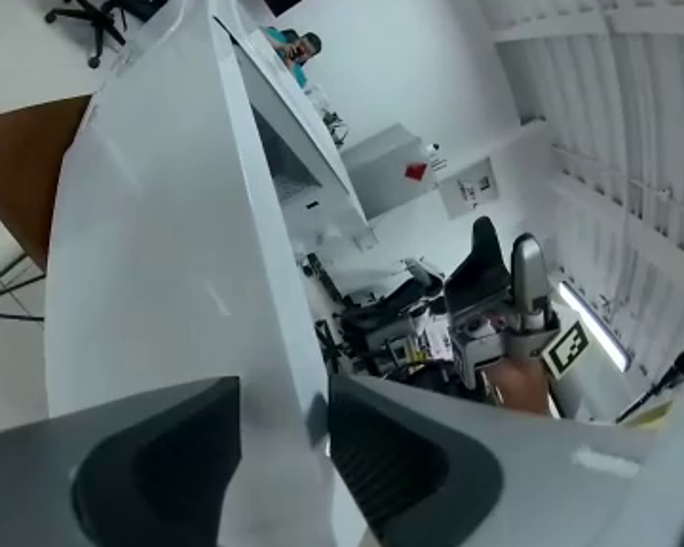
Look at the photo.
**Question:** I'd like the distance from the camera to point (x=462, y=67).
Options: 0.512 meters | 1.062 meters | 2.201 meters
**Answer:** 2.201 meters

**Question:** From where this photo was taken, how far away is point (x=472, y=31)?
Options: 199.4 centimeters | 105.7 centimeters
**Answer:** 199.4 centimeters

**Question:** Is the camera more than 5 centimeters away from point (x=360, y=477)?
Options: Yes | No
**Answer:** Yes

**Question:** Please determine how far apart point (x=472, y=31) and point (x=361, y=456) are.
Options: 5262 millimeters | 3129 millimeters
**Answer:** 3129 millimeters

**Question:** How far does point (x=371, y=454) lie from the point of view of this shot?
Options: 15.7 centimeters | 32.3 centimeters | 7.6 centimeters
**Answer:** 7.6 centimeters

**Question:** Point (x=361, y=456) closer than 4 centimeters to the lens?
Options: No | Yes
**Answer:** No

